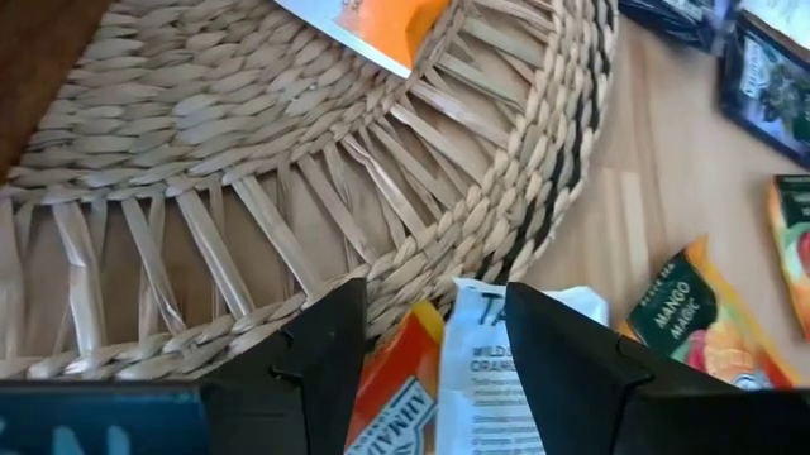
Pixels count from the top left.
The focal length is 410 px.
Question: How much space is there between your fingertips and the white packet at (468, 435)?
1. 0.10 metres
2. 0.04 metres
3. 0.06 metres
Answer: 2.

Question: Distance of the dark green packet at (766, 73) from the gripper fingertips?
1. 0.22 metres
2. 0.41 metres
Answer: 1.

Question: How far does the white-and-orange Tazo tea packet at (381, 27) sit to either side of the jaws? A rough figure will do.
Answer: Left by 0.02 metres

Question: Aligning with the orange packet at (392, 425). Lateral correction? Vertical correction?
1. left by 0.01 metres and up by 0.03 metres
2. left by 0.01 metres and down by 0.03 metres
Answer: 2.

Question: how far do the fingers have to go forward to get to the white-and-orange Tazo tea packet at (381, 27)
1. 0.04 metres
2. 0.08 metres
3. 0.14 metres
4. 0.02 metres
Answer: 1.

